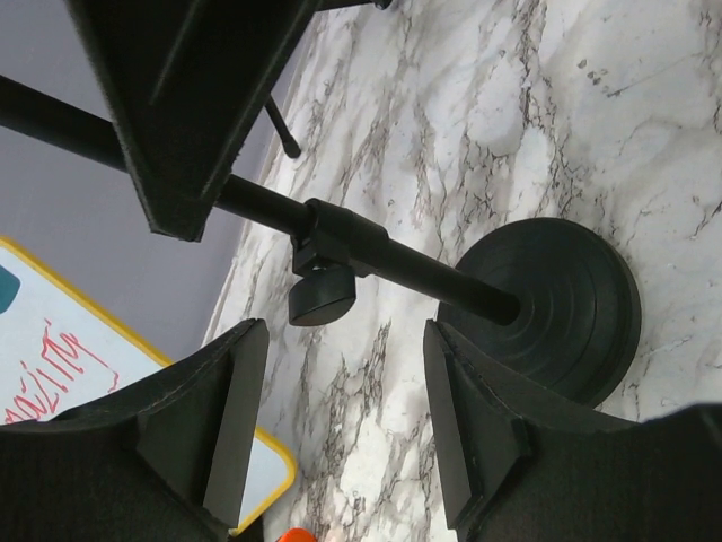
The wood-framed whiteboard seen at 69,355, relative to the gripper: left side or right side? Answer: left
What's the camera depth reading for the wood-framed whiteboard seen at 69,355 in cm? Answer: 32.4
